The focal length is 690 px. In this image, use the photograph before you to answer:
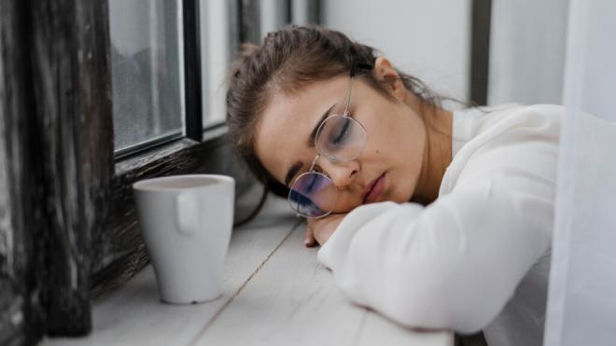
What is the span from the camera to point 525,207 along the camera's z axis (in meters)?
0.67

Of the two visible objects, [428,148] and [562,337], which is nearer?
[562,337]

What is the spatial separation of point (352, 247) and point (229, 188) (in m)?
0.14

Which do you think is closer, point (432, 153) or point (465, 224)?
point (465, 224)

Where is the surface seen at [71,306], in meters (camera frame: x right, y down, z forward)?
(-0.20, 0.11, 0.59)

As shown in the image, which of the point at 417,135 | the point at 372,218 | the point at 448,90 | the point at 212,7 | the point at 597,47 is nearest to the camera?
the point at 597,47

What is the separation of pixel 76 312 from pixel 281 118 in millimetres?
498

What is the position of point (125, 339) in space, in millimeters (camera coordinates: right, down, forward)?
(-161, 147, 610)

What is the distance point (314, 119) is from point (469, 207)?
39 cm

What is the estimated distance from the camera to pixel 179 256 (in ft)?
2.19

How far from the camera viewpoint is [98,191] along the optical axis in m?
0.64

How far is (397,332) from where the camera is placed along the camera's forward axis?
24.4 inches

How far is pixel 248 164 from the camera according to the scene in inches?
47.3

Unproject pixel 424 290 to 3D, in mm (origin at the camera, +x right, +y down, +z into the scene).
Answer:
(102, 103, 606)

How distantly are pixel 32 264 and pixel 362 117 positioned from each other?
57 centimetres

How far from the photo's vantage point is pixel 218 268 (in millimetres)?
706

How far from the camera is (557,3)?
5.25ft

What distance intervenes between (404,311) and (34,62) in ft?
1.23

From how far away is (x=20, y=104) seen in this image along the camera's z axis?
1.80 feet

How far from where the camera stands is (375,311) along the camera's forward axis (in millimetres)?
674

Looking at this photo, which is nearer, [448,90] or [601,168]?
[601,168]

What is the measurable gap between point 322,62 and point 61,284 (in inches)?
24.8

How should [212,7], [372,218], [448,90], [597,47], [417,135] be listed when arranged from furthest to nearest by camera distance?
[448,90], [212,7], [417,135], [372,218], [597,47]
